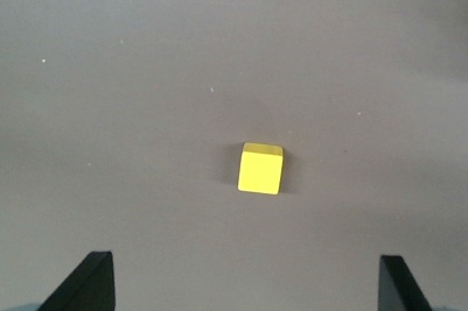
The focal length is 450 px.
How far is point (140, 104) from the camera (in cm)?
58.2
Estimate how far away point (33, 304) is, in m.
0.634
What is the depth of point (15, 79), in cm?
58.0
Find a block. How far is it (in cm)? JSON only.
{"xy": [260, 170], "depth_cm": 54.4}
